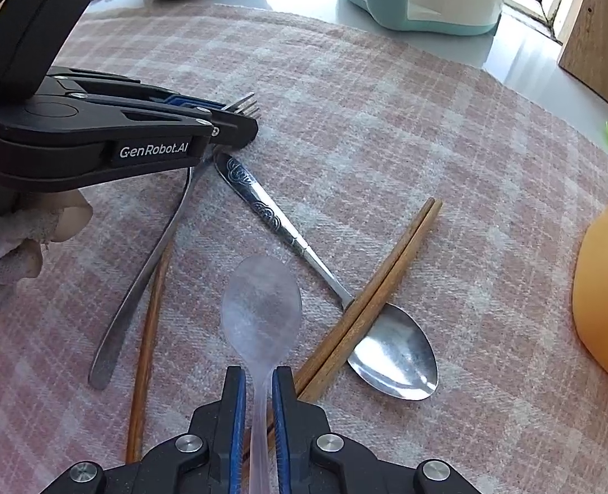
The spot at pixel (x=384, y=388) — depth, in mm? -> 129 mm from the camera.
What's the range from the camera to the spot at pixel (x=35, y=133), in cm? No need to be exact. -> Roughly 7 cm.
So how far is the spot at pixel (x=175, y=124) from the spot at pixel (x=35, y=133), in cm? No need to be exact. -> About 5 cm.
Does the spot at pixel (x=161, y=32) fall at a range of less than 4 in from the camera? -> no
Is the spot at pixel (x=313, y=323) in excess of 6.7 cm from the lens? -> yes
